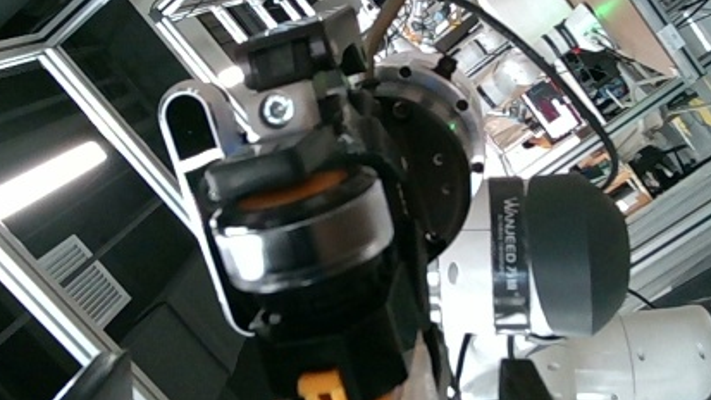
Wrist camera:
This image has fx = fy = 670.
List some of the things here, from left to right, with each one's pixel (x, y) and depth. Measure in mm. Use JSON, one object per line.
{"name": "black plastic part", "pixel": [298, 50], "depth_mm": 202}
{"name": "black plastic part", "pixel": [439, 171], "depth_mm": 263}
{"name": "black plastic part", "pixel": [579, 242], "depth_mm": 328}

